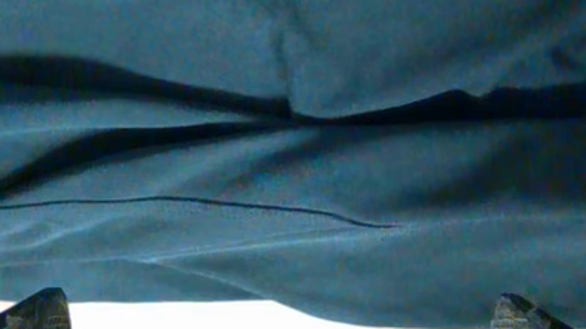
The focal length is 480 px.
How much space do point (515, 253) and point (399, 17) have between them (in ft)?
0.320

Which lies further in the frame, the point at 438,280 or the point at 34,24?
the point at 438,280

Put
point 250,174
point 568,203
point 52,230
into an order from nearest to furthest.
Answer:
1. point 568,203
2. point 250,174
3. point 52,230

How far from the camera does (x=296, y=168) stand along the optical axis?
6.42 inches

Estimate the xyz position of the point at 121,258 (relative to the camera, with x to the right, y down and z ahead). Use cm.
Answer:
(-7.5, 4.1, 20.9)

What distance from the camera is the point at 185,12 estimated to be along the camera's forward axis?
0.153 meters

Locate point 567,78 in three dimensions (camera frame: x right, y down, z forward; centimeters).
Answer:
(8.3, -2.6, 14.6)

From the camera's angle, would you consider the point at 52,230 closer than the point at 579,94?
No

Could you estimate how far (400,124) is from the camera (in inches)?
6.27

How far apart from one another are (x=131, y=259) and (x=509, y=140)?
156 millimetres

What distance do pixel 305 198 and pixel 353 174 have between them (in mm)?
18

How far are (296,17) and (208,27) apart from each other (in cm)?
3.0

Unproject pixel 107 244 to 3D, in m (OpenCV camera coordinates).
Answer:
(-0.077, 0.033, 0.199)

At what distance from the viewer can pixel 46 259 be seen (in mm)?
214

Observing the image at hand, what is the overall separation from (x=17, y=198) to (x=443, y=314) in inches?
6.90

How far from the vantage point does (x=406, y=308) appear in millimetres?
200

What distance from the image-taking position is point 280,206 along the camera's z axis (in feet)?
0.539

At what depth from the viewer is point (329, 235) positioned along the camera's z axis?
17.9 centimetres

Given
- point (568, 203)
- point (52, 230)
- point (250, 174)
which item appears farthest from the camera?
point (52, 230)

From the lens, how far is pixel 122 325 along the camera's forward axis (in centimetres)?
26.5

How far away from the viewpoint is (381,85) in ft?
0.499

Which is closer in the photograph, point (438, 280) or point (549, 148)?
point (549, 148)

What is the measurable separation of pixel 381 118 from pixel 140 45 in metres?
0.085
